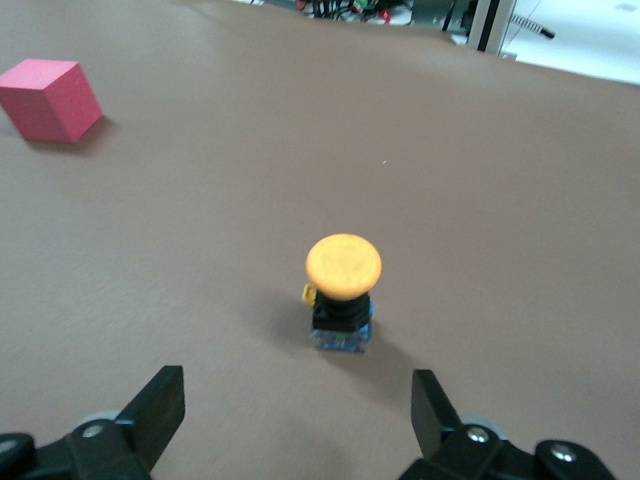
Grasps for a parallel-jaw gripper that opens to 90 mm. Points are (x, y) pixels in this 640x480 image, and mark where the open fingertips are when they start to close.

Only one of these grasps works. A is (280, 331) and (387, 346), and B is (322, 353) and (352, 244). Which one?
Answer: B

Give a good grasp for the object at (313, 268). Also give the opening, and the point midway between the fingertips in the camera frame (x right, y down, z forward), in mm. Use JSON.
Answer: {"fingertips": [[288, 291], [394, 296]], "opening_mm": 60, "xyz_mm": [10, 28, 219]}

